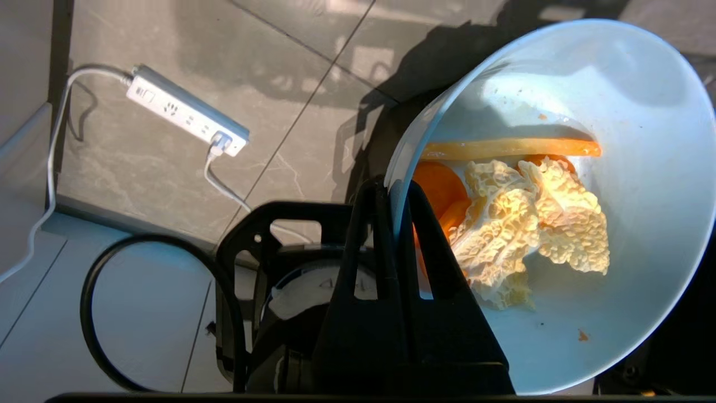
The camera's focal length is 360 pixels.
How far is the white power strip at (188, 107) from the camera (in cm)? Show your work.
Real span: about 6.1 cm
Opposite edges: (178, 126), (195, 97)
Span in pixels = sqrt((195 - 178)^2 + (126 - 97)^2) = 34 px
Distance from the camera = focal length * real span / span in pixels = 360 * 6.1 / 34 = 64.6 cm
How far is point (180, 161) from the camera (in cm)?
75.8
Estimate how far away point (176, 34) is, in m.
0.567
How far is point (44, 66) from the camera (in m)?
0.489
